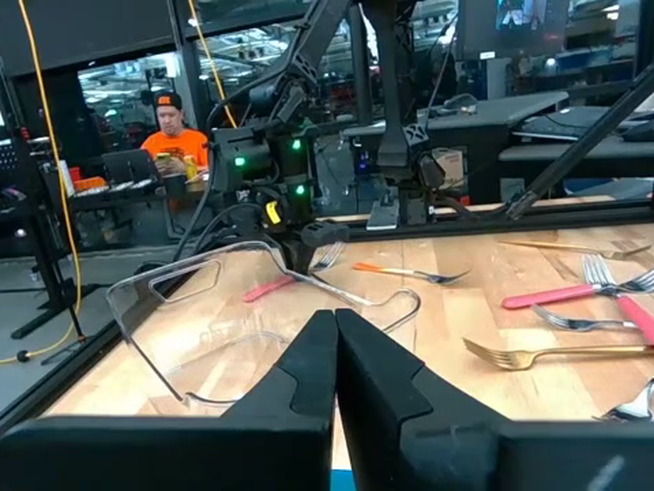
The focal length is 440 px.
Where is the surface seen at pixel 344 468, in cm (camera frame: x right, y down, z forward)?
(1.1, 15.5, 30.6)

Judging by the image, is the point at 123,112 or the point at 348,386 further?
the point at 123,112

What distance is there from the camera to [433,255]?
2.194 ft

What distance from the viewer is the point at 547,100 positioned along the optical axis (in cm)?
130.9

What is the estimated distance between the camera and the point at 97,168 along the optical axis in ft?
8.946

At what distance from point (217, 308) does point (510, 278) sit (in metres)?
0.374

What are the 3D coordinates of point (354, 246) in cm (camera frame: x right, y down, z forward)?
(4.5, 0.1, 75.0)

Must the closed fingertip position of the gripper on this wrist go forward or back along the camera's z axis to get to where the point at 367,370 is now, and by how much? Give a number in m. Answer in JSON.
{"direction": "back", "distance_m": 0.035}

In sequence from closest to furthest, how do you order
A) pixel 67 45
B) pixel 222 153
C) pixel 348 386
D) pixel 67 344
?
pixel 348 386 → pixel 222 153 → pixel 67 344 → pixel 67 45

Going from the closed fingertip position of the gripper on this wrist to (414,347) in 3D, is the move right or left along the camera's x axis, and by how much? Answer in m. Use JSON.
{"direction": "right", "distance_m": 0.085}

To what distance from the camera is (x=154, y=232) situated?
11.901ft

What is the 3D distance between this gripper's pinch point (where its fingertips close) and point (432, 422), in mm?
54

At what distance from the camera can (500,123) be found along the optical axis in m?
1.041

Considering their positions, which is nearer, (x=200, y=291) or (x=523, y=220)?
(x=200, y=291)

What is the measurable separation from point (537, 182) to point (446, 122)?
0.431 meters

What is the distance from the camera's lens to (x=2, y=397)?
1936 millimetres

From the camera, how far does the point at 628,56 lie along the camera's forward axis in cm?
333.2

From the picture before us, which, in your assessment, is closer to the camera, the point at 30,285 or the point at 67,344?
the point at 67,344

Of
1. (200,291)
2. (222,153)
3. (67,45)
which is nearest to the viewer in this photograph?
(222,153)

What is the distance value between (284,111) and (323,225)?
165 millimetres

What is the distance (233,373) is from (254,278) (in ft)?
0.795

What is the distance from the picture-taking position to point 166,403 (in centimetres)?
39.6

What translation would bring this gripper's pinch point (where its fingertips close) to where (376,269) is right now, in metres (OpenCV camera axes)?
(0.069, 0.014, 0.531)

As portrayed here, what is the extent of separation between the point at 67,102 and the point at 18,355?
213.2cm

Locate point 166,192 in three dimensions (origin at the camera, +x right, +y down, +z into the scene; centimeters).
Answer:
(-80.5, -26.3, 215.3)

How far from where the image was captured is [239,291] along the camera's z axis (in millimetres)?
623

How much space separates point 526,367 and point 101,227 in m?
3.836
